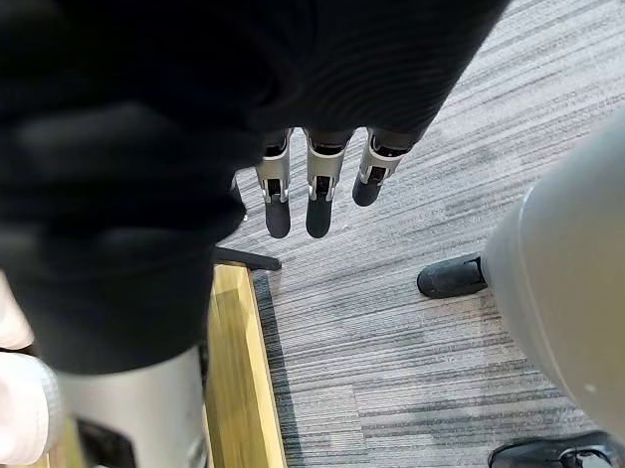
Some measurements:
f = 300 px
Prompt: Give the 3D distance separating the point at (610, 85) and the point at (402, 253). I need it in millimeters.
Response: 407mm

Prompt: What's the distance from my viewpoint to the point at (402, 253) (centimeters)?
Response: 57.0cm

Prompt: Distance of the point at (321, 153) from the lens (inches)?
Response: 5.1in

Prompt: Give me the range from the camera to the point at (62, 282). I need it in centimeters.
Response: 4.5cm

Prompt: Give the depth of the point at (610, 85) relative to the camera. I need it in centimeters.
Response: 47.5cm

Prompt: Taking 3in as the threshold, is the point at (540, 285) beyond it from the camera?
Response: Yes

